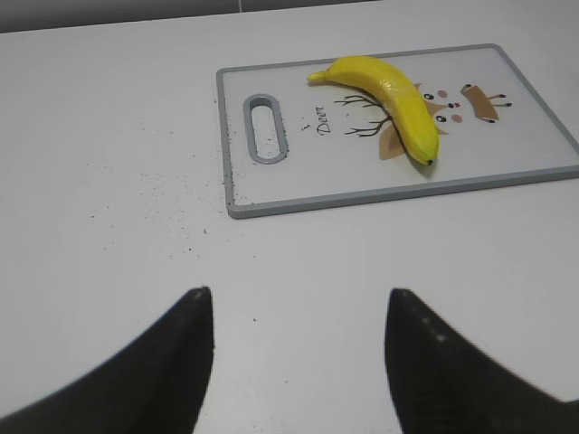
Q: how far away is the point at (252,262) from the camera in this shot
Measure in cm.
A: 38.2 cm.
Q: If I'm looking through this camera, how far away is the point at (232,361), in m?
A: 0.329 m.
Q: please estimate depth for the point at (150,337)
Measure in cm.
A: 9.0 cm.
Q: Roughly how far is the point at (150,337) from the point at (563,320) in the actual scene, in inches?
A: 13.8 in.
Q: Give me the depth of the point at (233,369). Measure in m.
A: 0.326 m.
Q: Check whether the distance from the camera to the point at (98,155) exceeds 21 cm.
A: Yep.
